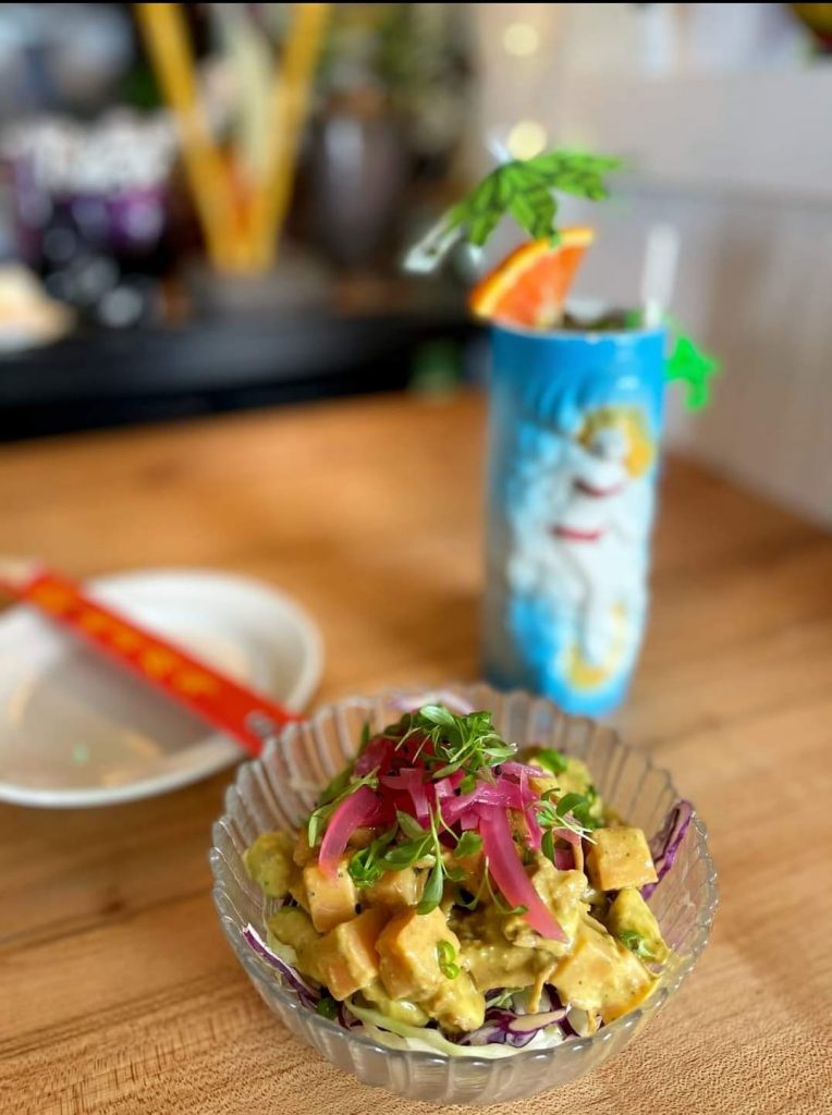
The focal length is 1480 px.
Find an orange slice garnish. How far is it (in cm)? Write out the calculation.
Pixel: (533, 281)
Opposite edges: (478, 317), (595, 234)
Size in pixels = sqrt((595 - 478)^2 + (317 - 234)^2) = 143 px
Real size ≈ 5.2 cm
Distance = focal length * real size / size in pixels = 1480 * 5.2 / 143 = 53.8 cm
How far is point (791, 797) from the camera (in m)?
0.550
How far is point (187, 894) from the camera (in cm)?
50.7
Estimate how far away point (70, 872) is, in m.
0.518
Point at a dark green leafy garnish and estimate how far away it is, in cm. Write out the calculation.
Pixel: (453, 740)
Opposite edges: (396, 728), (513, 755)
Size in pixels = sqrt((513 - 396)^2 + (755 - 728)^2) = 120 px
Real size ≈ 3.6 cm
Distance = focal length * real size / size in pixels = 1480 * 3.6 / 120 = 44.4 cm
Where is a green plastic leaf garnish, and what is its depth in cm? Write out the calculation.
Pixel: (514, 199)
Opposite edges: (405, 260), (619, 159)
Size in pixels = sqrt((619 - 405)^2 + (260 - 159)^2) = 237 px
Real size ≈ 8.2 cm
Distance = focal length * real size / size in pixels = 1480 * 8.2 / 237 = 51.2 cm
